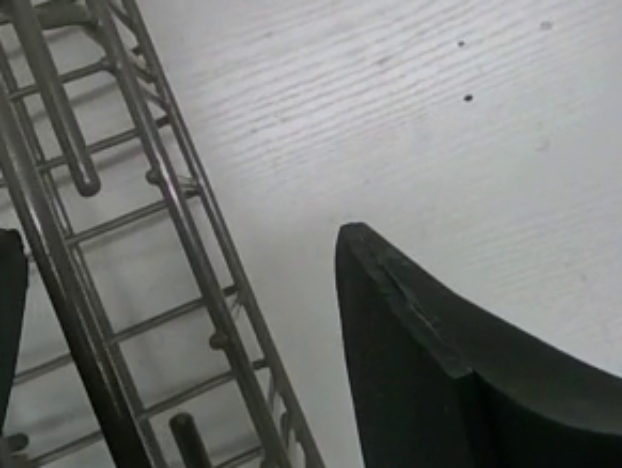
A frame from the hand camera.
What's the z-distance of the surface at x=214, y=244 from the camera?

I'd say 34.4cm.

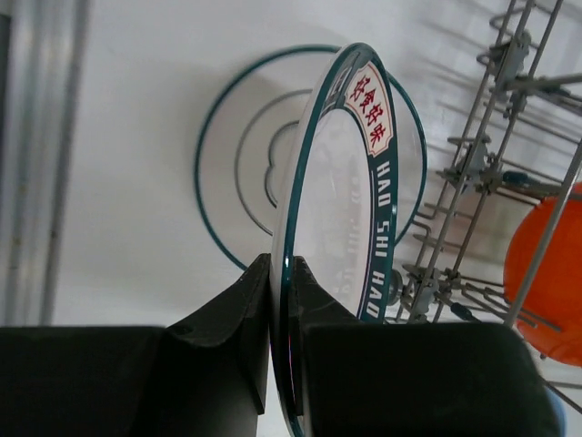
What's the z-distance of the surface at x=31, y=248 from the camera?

I'd say 28.4cm.

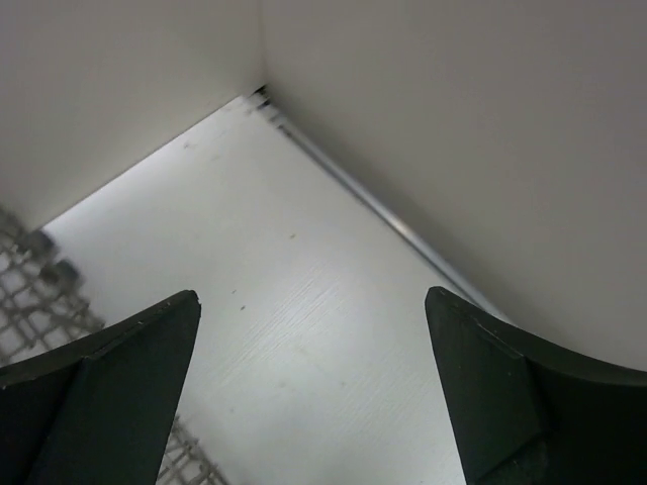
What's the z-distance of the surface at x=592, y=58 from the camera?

I'd say 26.7cm.

